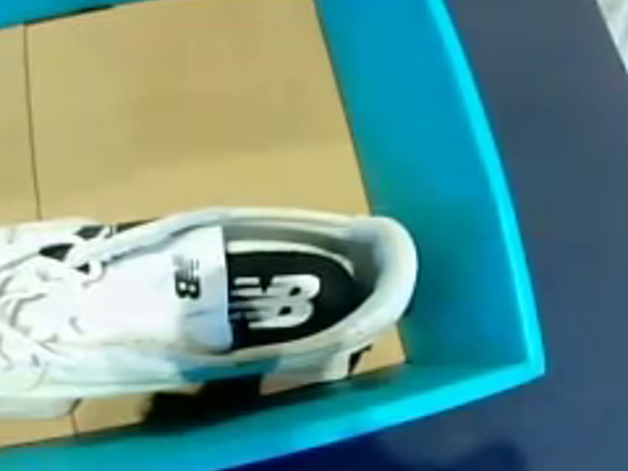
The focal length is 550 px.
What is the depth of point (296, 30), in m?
0.363
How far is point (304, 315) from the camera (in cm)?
28.5
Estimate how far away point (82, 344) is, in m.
0.236
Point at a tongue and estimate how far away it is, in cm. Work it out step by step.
Location: (160, 294)
Edges: (155, 247), (155, 341)
Apparent span = 341 − 247 = 94 px
Physical span ≈ 4.0 cm
Depth = focal length × physical span ÷ apparent span = 550 × 4.0 ÷ 94 = 23.4 cm
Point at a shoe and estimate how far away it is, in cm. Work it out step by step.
Location: (27, 320)
Edges: (142, 223), (142, 393)
Apparent span = 393 − 223 = 170 px
Physical span ≈ 7.8 cm
Depth = focal length × physical span ÷ apparent span = 550 × 7.8 ÷ 170 = 25.2 cm
